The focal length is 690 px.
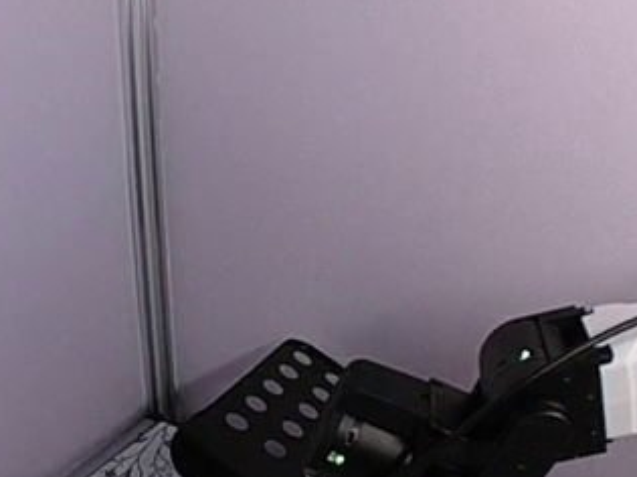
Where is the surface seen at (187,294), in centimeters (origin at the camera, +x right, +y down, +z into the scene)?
(-16.9, 7.1, 87.3)

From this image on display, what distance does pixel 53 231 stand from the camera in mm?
717

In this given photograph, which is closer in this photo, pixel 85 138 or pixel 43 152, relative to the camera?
pixel 43 152

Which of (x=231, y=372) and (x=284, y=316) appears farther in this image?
(x=231, y=372)

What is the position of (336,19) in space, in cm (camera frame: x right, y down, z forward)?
(2.3, -22.3, 68.3)

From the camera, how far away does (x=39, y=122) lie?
674 mm

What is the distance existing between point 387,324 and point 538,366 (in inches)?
16.76

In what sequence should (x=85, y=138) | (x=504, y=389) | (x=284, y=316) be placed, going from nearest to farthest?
(x=504, y=389) < (x=85, y=138) < (x=284, y=316)

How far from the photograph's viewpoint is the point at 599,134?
60.5 centimetres

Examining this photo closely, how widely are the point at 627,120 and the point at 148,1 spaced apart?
0.535 meters

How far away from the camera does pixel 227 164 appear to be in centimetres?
78.9

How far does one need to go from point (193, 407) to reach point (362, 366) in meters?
0.600

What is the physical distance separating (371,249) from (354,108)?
151 mm

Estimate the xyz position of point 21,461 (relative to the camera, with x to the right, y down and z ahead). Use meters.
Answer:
(-0.340, 0.258, 0.715)

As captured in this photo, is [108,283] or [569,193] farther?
[108,283]

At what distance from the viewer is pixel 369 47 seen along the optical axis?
677 mm

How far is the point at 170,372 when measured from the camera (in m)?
0.922

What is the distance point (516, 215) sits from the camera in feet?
2.174

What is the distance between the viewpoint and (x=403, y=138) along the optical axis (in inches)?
27.20

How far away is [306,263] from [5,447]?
402mm

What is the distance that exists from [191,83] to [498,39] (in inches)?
13.90

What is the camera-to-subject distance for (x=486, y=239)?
68.3 cm

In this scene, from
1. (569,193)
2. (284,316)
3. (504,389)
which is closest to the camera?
(504,389)
